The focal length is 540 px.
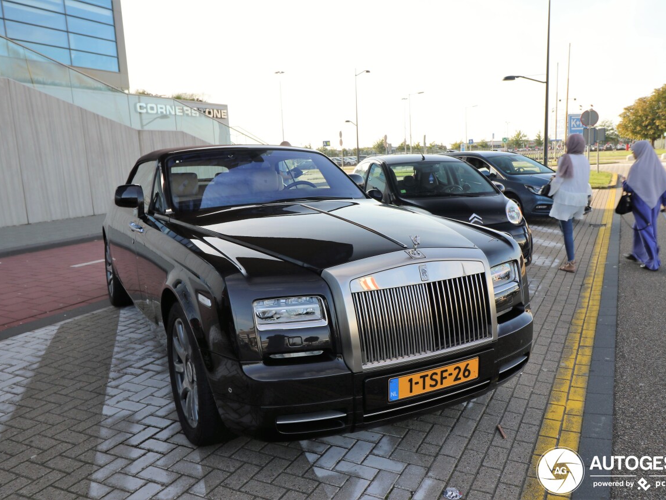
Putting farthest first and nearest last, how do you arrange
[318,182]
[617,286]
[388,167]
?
[388,167], [617,286], [318,182]

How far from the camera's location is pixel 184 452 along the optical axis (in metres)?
3.14

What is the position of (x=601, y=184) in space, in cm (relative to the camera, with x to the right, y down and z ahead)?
(1025, -248, 2054)

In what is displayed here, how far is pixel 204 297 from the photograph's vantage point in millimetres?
2786

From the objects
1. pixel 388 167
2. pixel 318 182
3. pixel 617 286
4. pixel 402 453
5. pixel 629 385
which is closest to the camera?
pixel 402 453

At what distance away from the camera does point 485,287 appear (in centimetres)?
292

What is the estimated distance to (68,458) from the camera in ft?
10.3

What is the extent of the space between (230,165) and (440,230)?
186cm

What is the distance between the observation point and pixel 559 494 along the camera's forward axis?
267cm

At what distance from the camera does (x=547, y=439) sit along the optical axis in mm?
3148

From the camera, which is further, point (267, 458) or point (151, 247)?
point (151, 247)

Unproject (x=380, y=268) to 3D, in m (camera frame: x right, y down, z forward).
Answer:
(0.23, 0.09, 2.65)

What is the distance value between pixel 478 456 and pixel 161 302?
212cm

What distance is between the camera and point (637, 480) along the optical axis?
109 inches

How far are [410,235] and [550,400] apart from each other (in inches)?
63.4

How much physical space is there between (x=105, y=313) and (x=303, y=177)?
3128 millimetres

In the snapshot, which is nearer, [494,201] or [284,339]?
[284,339]

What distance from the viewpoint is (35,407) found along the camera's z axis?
3844 mm

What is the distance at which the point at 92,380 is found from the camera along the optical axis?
4275 millimetres

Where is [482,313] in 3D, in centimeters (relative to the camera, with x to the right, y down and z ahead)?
(80, 34, 289)

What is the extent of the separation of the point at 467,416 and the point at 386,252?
1.37 metres

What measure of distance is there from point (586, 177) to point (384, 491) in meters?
5.87

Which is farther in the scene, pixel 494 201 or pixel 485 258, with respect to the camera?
pixel 494 201
